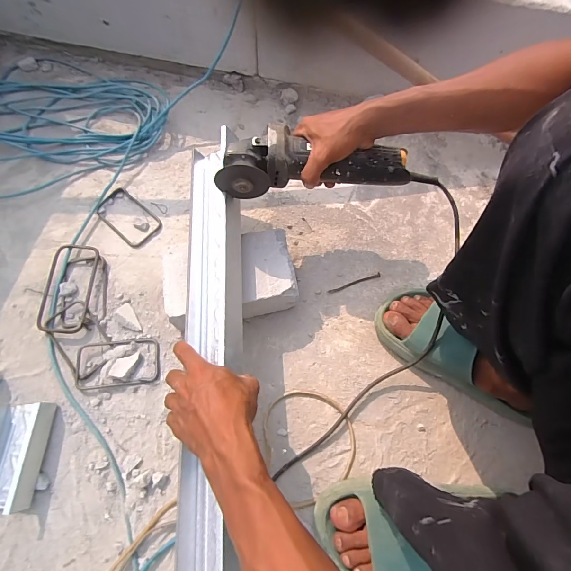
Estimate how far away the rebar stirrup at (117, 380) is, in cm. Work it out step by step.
Opposite edges: (71, 369), (159, 358)
True size ≈ 13.7 cm
Size in the image = √((159 - 71)² + (369 - 358)²) = 89 px
Focal length ≈ 330 px
Depth = focal length · true size / size in the image = 330 · 13.7 / 89 = 50.8 cm
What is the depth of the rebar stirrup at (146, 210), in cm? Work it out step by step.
Opposite edges: (106, 197), (151, 238)
True size ≈ 11.3 cm
Size in the image = √((151 - 106)² + (238 - 197)²) = 61 px
Depth = focal length · true size / size in the image = 330 · 11.3 / 61 = 61.1 cm
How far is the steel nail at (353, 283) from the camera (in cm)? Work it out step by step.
Opposite edges: (326, 293), (380, 274)
True size ≈ 10.0 cm
Size in the image = √((380 - 326)² + (293 - 274)²) = 57 px
Depth = focal length · true size / size in the image = 330 · 10.0 / 57 = 57.9 cm
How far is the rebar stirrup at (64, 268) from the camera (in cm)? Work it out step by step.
Opposite edges: (80, 245), (60, 334)
True size ≈ 15.1 cm
Size in the image = √((80 - 60)² + (334 - 245)²) = 91 px
Depth = focal length · true size / size in the image = 330 · 15.1 / 91 = 54.8 cm
